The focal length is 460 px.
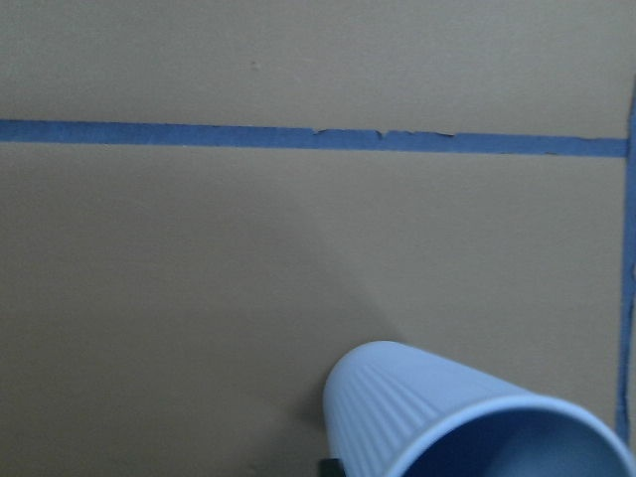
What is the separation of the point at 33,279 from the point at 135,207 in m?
0.056

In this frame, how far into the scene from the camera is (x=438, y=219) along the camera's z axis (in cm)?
22.8

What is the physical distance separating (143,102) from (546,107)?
0.639 ft

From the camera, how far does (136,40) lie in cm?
20.9

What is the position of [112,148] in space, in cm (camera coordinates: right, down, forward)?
(-9.3, -4.2, 21.0)

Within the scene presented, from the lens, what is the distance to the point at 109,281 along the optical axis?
8.34 inches

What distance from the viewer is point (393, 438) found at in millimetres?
175

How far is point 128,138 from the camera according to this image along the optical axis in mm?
210

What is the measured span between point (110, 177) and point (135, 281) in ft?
0.160

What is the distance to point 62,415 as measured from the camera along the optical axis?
0.212 meters

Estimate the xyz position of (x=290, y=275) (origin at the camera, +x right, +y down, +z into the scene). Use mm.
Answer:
(-13, 17, 221)

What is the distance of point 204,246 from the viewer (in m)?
0.216

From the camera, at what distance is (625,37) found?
0.234 meters

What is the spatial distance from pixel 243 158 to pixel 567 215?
0.541 feet

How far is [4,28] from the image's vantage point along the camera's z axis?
203mm

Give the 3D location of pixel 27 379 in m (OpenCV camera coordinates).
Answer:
(-0.133, 0.063, 0.210)

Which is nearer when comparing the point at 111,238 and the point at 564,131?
the point at 111,238

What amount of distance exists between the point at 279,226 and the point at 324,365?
2.79 inches

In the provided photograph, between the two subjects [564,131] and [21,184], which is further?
[564,131]

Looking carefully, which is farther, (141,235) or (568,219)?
(568,219)

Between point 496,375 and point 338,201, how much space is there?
0.120 metres
